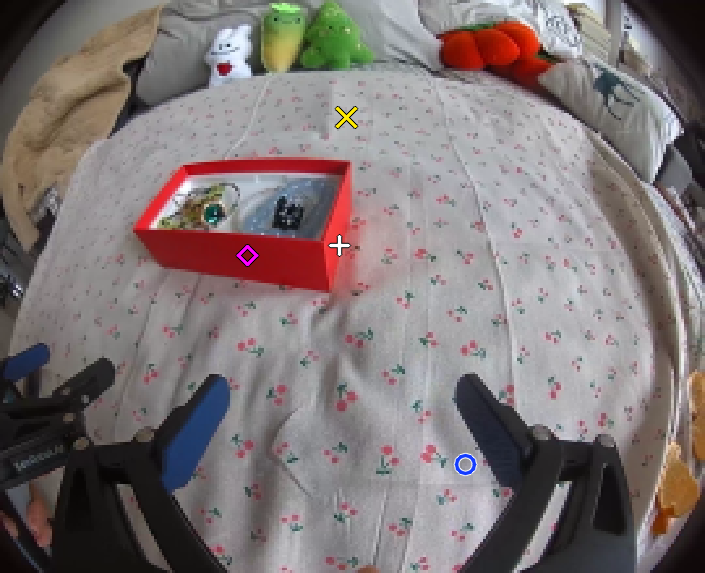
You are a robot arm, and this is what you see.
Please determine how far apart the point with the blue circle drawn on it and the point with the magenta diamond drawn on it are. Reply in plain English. Between the point with the blue circle drawn on it and the point with the magenta diamond drawn on it, the distance is 7.8 inches.
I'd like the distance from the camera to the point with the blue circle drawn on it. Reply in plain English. The z-distance from the camera to the point with the blue circle drawn on it is 5.0 inches.
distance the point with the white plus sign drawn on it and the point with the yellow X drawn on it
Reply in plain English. Measured point to point, the point with the white plus sign drawn on it and the point with the yellow X drawn on it are 9.3 inches apart.
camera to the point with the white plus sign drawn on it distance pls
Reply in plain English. The point with the white plus sign drawn on it sits 8.1 inches from the camera.
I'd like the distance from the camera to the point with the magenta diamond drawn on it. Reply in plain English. The camera sees the point with the magenta diamond drawn on it at a depth of 7.2 inches.
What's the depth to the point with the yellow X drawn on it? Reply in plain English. Measured from the camera, the point with the yellow X drawn on it is 12.5 inches away.
